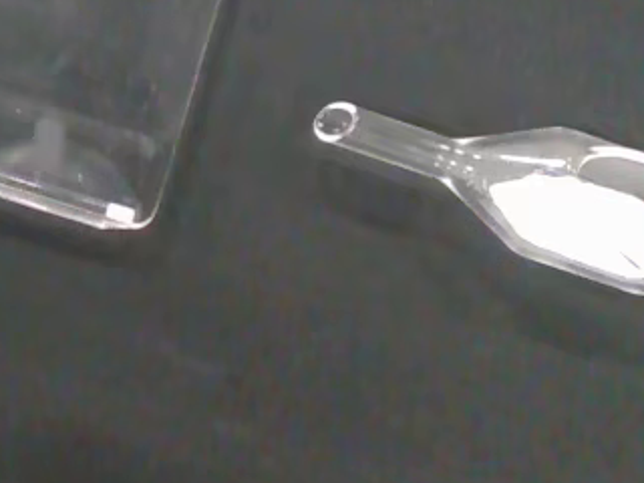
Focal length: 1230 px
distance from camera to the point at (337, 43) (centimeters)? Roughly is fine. Approximately 34 centimeters.
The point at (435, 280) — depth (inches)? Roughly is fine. Estimated at 13 inches.
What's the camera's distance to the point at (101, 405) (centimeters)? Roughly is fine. It's roughly 30 centimeters from the lens.
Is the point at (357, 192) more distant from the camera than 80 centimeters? no
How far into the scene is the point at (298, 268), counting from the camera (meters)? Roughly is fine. Its depth is about 0.32 meters.
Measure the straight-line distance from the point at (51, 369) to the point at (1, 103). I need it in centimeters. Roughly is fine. Approximately 7 centimeters.
